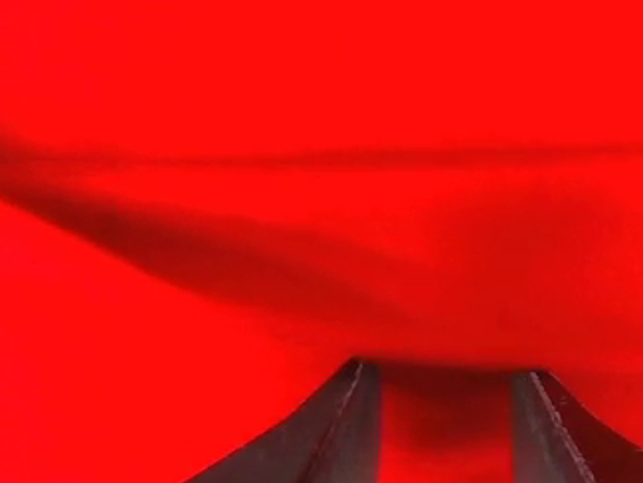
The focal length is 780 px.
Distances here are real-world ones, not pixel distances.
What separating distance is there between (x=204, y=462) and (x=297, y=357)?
0.108ft

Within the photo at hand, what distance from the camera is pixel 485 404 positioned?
0.518 feet

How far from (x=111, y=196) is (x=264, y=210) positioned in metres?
0.030

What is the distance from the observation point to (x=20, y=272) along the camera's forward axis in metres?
0.165

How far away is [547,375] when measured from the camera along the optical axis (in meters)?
0.128

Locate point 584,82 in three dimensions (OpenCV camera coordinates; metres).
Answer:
(0.045, -0.027, 0.128)

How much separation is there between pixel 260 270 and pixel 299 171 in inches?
0.85

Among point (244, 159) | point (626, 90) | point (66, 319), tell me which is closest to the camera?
point (626, 90)

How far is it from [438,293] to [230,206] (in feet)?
0.138

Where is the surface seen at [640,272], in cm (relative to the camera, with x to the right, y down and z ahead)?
(5.8, 0.5, 13.6)

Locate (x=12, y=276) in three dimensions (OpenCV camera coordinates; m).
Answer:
(-0.061, 0.007, 0.166)

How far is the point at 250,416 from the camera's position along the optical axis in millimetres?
166

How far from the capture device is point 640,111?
12.8 centimetres

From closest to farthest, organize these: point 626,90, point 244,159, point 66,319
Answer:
point 626,90
point 244,159
point 66,319

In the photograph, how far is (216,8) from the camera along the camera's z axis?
13.7 centimetres

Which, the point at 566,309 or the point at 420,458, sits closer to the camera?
the point at 566,309

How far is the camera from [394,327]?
153mm

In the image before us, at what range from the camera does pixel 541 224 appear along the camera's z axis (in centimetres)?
13.7

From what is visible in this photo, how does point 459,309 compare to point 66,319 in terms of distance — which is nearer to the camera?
point 459,309

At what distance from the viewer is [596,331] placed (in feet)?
0.473

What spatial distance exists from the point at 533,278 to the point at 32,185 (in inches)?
3.80

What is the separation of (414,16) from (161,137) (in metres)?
0.052
